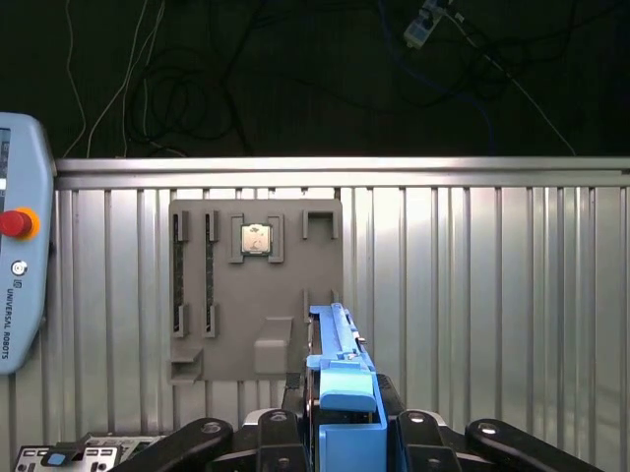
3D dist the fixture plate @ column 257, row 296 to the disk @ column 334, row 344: 12 inches.
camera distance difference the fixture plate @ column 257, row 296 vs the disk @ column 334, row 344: 11 inches.
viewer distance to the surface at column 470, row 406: 19 inches.
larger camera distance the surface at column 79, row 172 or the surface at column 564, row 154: The surface at column 564, row 154.
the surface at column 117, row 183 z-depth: 18 inches.
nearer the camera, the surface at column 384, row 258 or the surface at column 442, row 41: The surface at column 384, row 258.
